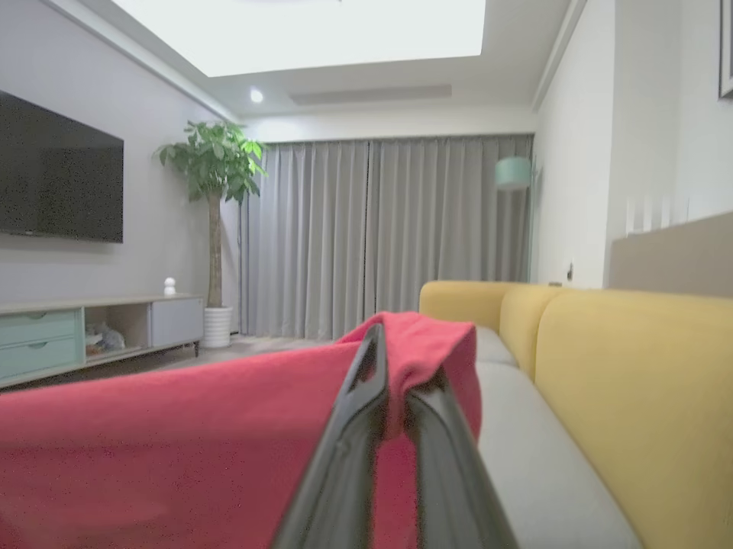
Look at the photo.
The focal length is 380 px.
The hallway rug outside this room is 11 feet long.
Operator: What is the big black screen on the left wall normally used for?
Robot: It is normally used for watching shows, films and other video.
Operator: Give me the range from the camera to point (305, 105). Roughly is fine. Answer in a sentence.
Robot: The distance between the camera and point (305, 105) comes out to 13 feet.
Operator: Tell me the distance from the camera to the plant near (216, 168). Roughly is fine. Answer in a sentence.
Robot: From the viewpoint of this photo, the plant near (216, 168) is 10 feet away.
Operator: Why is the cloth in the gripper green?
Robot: The cloth in the gripper isn't green; it is a pinkish red.
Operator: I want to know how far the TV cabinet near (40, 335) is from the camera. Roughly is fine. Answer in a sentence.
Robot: The TV cabinet near (40, 335) is at a depth of 6 feet.
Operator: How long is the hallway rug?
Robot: The hallway rug is 11 feet long.
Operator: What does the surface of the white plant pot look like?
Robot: Ribbed with horizontal rings
